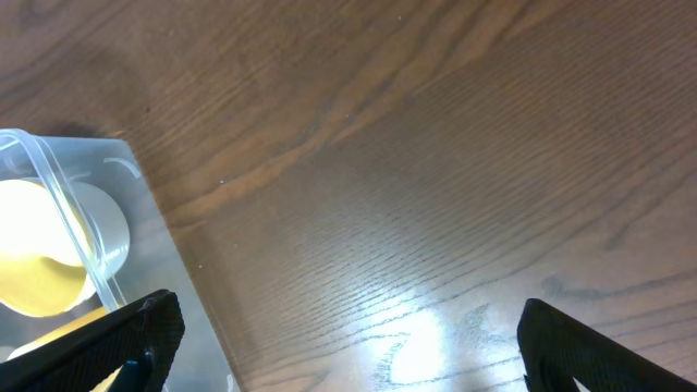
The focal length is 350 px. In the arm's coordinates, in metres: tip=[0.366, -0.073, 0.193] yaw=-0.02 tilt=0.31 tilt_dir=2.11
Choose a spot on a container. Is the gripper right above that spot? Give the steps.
Container: at (83, 170)
Spot straight below the gripper: (388, 197)
Error right in the image: about -0.227 m
Error up in the image: about 0.022 m
Image right, in the arm's axes = (cos(yaw), sin(yaw)) = (cos(-0.02), sin(-0.02)) = (1.000, -0.020)
Image up, in the arm's axes = (-sin(yaw), cos(yaw)) = (0.020, 1.000)
Move = error right * image right + error up * image up = -0.227 * (1.000, -0.020) + 0.022 * (0.020, 1.000) = (-0.227, 0.027) m
Target = tip + move = (0.366, -0.073) + (-0.227, 0.027) = (0.139, -0.046) m
Length of the move = sqrt((-0.227)^2 + 0.027^2) = 0.229 m
Lined up (within 0.02 m)? 0.229 >= 0.02, so no
